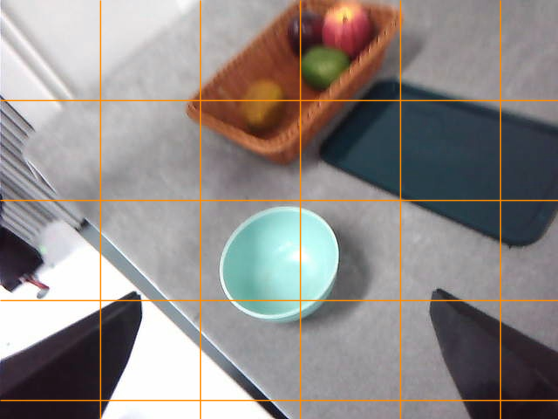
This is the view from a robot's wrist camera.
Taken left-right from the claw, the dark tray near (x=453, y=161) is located 19.3 cm to the right.
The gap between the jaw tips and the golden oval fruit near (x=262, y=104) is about 43.1 cm.
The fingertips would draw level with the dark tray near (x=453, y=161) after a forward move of 34.0 cm.
